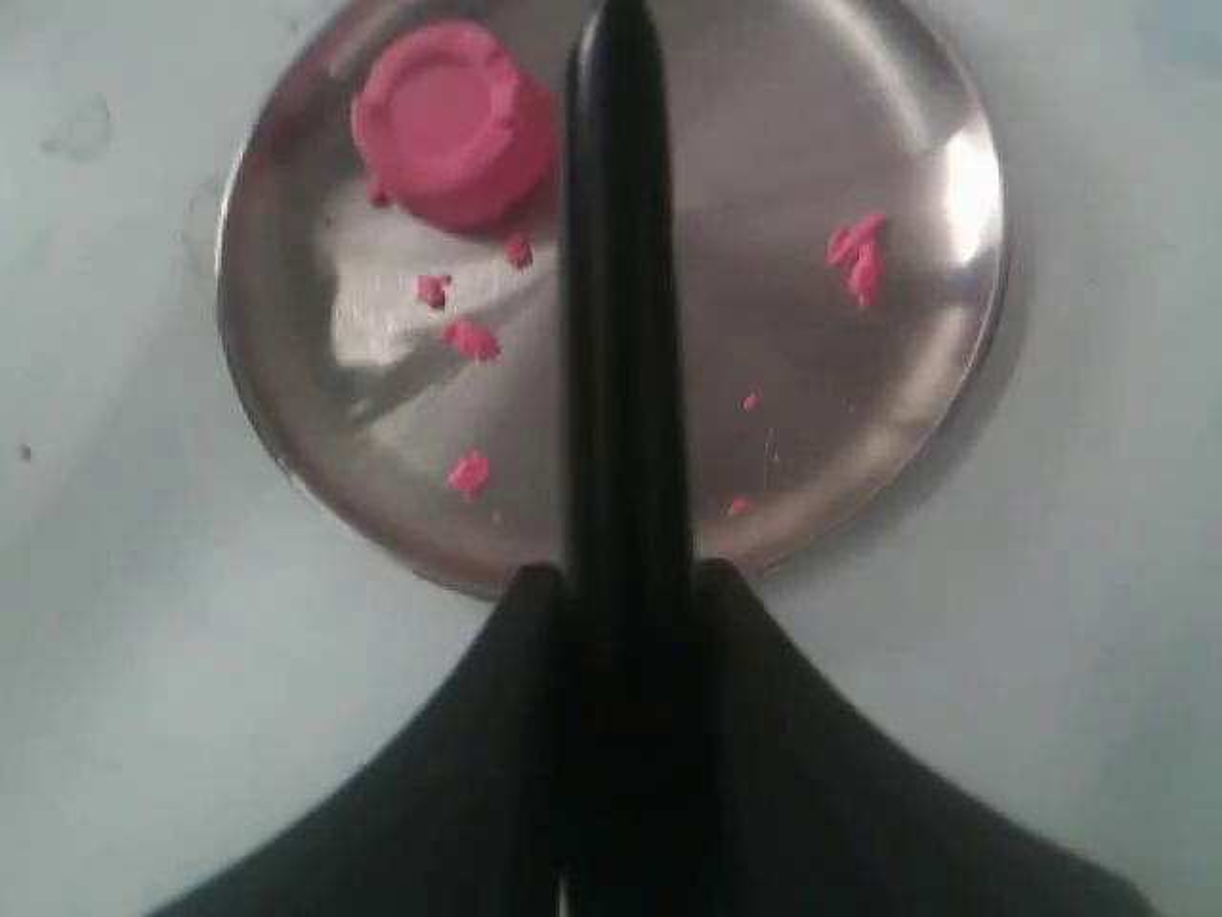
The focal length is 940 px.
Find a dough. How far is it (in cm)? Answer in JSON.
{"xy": [453, 128], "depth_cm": 31.7}
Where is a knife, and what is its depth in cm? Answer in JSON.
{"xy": [617, 381], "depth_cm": 10.7}
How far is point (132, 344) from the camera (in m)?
0.346
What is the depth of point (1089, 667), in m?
0.276
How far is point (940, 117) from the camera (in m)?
0.319
